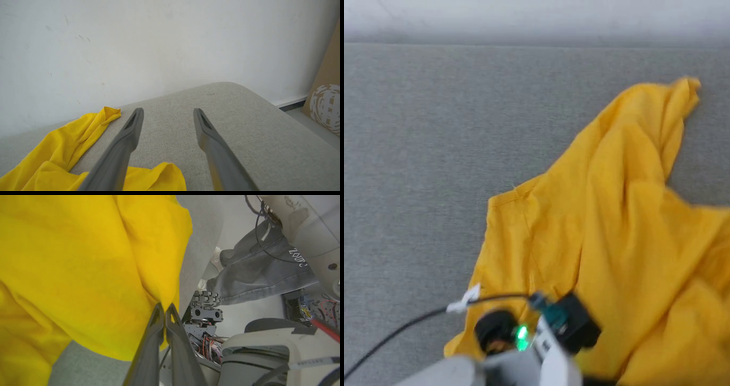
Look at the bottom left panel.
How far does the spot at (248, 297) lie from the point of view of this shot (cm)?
63.4 centimeters.
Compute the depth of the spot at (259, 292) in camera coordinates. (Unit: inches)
Looks like 23.9 inches.
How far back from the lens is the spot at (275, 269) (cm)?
Around 53.0 centimeters.
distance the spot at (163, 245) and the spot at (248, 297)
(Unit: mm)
Estimated: 646 millimeters.
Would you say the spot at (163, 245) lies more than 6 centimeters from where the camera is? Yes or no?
Yes
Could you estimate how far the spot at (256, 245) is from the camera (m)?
Roughly 0.640 meters from the viewpoint.
